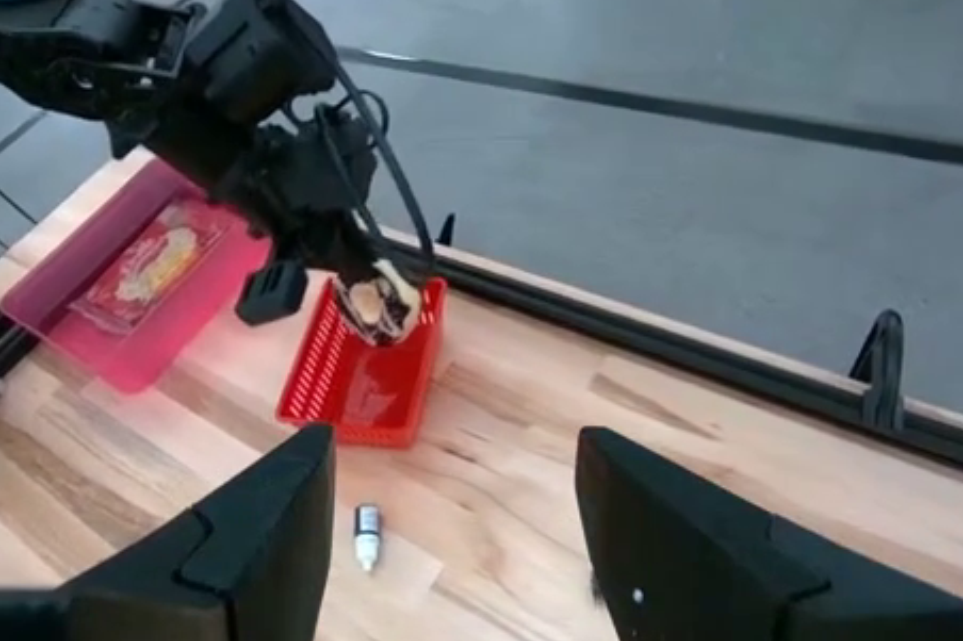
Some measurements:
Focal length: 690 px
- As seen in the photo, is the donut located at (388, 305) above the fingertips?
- Yes.
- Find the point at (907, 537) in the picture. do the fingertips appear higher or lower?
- In the picture, the fingertips appear higher than the point at (907, 537).
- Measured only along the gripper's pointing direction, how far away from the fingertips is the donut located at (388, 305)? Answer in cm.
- 43.0 cm forward.
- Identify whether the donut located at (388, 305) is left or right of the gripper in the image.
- The answer is left.
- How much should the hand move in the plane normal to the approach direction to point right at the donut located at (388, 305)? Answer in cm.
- You'd move 1.5 cm left and 11.4 cm down.
